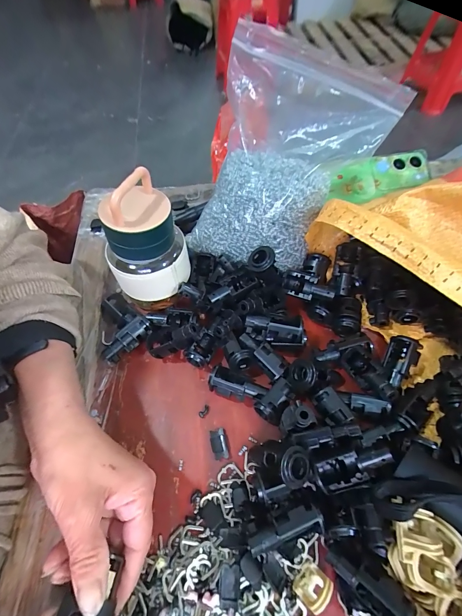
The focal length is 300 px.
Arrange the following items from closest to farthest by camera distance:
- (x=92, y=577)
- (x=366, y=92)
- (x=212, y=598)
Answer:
(x=92, y=577) < (x=212, y=598) < (x=366, y=92)

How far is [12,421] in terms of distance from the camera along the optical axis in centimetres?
23.9

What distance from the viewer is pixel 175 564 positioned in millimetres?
210

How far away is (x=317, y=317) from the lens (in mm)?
309

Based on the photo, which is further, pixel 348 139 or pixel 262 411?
pixel 348 139

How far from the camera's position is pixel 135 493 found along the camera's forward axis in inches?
7.55

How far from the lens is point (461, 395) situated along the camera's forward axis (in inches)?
9.75

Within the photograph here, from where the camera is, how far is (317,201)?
0.295 metres

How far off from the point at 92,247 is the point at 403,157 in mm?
384

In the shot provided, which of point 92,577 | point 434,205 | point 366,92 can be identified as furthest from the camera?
point 366,92

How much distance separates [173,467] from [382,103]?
0.375m

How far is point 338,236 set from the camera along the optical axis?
333 mm

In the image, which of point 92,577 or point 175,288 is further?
point 175,288

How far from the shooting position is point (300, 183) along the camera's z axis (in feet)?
0.946

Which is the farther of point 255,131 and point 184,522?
point 255,131

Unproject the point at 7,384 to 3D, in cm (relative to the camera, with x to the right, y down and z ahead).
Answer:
(-17.6, 6.0, 23.2)

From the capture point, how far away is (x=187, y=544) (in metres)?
0.216

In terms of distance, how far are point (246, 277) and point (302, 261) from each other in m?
0.067

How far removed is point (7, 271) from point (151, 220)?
12.1 centimetres

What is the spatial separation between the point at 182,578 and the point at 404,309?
0.290 metres

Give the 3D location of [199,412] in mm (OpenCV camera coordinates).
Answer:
(-29, 96, 271)

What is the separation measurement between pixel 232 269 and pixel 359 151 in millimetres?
162

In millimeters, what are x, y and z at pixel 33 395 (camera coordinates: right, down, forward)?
(-135, 60, 203)
